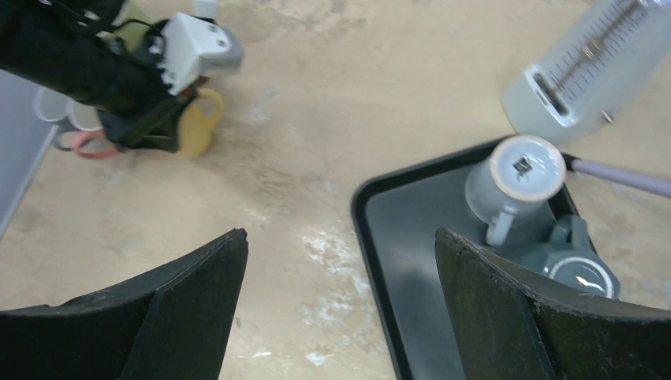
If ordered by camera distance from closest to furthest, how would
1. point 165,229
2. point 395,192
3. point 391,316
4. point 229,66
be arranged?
point 229,66 < point 391,316 < point 395,192 < point 165,229

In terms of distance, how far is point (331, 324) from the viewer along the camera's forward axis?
417 mm

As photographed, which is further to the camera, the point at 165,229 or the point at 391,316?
the point at 165,229

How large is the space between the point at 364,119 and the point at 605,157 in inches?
11.58

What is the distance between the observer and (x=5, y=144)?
56.2 centimetres

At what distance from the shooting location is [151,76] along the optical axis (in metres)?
0.319

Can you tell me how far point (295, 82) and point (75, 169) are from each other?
1.261ft

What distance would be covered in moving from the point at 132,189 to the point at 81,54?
0.298 m

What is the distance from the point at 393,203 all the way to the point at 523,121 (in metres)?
0.182

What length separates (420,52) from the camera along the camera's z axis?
0.476 m

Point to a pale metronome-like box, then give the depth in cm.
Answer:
(585, 70), 31.5 cm

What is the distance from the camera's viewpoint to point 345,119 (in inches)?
18.71

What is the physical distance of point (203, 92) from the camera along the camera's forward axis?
487mm

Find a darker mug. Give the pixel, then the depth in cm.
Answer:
(581, 270), 27.9 cm

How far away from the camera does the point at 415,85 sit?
467mm

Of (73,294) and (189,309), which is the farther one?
(73,294)

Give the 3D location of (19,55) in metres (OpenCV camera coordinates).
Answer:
(-0.220, -0.095, 0.232)

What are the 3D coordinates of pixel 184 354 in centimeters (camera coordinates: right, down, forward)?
(-4.4, 4.5, 9.6)

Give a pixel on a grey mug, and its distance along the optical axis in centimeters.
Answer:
[513, 170], 33.1 centimeters

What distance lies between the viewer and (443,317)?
15.52 inches
